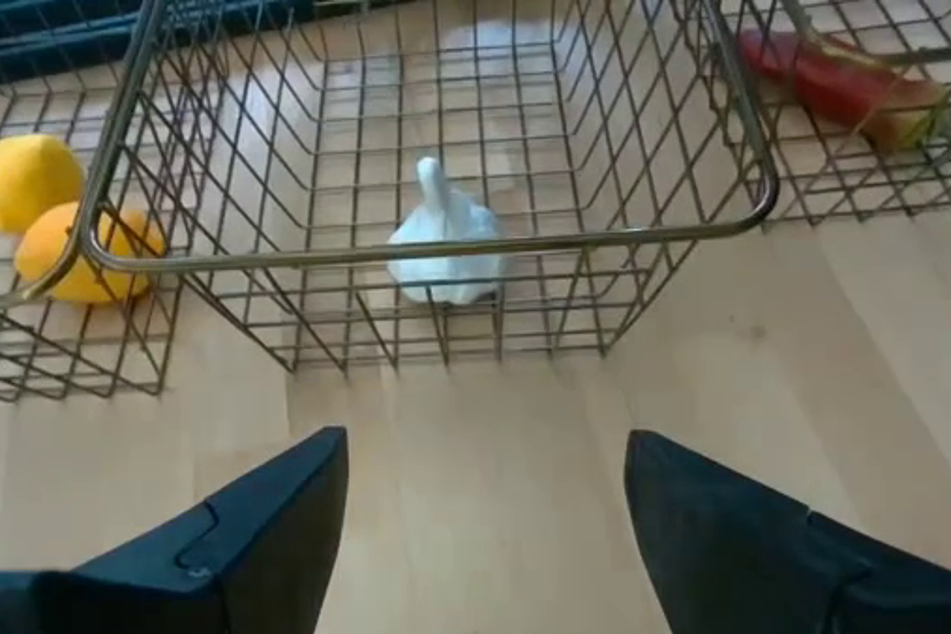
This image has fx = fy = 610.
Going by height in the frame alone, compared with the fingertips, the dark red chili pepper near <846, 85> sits higher.
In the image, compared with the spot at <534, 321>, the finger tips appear lower.
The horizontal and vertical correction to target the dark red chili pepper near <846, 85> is 211 mm right and 76 mm up.
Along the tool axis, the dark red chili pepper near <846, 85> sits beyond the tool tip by 257 mm.
